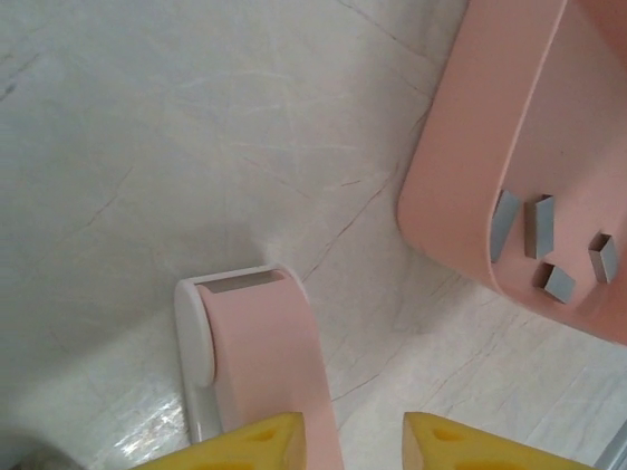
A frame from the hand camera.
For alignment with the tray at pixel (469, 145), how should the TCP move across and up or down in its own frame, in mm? 32mm right and 50mm up
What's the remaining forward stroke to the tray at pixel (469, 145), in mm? 55mm
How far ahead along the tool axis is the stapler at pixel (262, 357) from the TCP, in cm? 0.7cm
